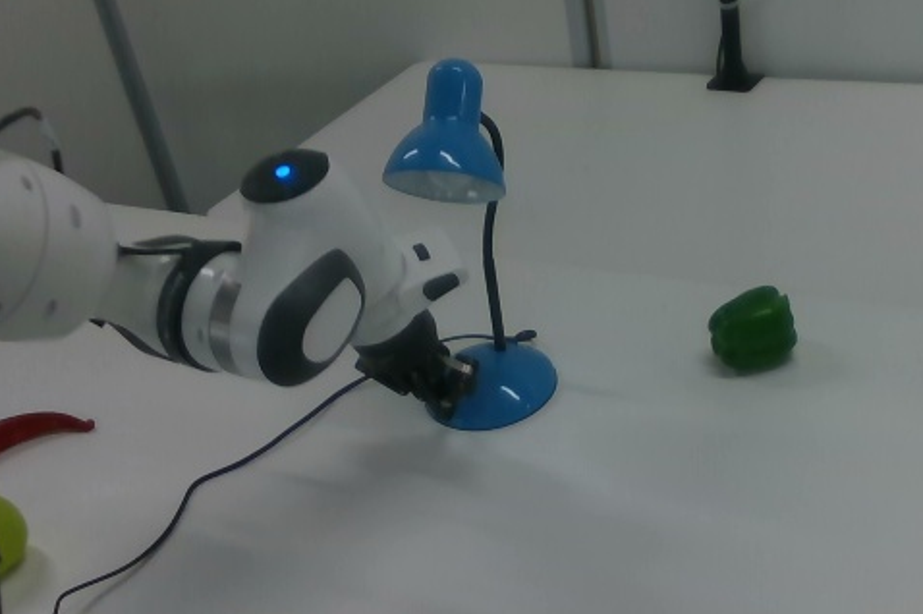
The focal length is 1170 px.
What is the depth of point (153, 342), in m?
0.910
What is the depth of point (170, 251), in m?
0.910
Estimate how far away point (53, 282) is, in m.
0.662
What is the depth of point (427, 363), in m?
1.066
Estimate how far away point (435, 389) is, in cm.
110.6
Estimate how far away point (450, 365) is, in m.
1.072
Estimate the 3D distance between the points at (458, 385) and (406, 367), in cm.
5.9
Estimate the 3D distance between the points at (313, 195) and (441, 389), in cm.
30.3
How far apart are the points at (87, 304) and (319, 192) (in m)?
0.226
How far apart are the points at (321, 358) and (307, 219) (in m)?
0.106
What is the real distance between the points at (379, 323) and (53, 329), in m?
0.327
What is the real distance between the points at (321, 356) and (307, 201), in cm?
11.7
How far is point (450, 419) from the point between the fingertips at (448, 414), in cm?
1.3
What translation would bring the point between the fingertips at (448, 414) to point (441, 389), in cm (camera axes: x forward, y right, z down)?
-4.4, -0.2, -2.8
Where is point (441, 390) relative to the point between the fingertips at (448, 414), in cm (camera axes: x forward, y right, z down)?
-4.6, -0.2, -2.6
